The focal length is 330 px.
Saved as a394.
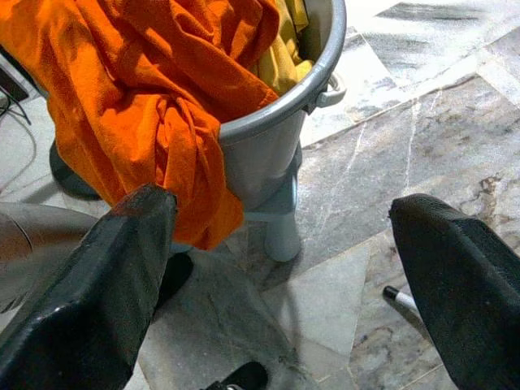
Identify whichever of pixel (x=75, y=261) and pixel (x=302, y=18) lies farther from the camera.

pixel (x=302, y=18)

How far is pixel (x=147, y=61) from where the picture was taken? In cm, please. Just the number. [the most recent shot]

26.8

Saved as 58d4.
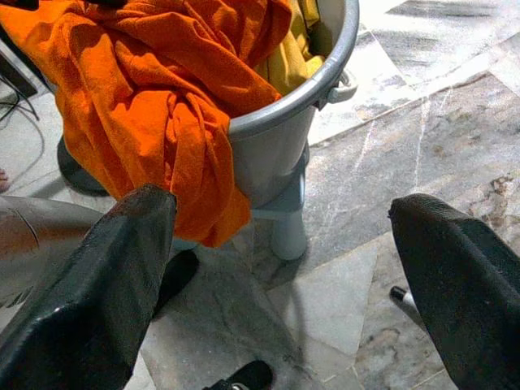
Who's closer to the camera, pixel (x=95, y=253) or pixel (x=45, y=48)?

pixel (x=95, y=253)

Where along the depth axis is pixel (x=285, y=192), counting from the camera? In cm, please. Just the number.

56.1

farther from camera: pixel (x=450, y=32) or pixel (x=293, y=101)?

pixel (x=450, y=32)

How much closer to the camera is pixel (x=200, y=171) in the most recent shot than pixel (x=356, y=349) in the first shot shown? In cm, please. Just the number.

45.7

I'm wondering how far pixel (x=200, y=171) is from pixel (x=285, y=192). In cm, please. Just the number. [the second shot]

31.4

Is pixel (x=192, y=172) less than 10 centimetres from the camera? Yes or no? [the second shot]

No

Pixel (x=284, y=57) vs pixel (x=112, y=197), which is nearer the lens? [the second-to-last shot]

pixel (x=112, y=197)

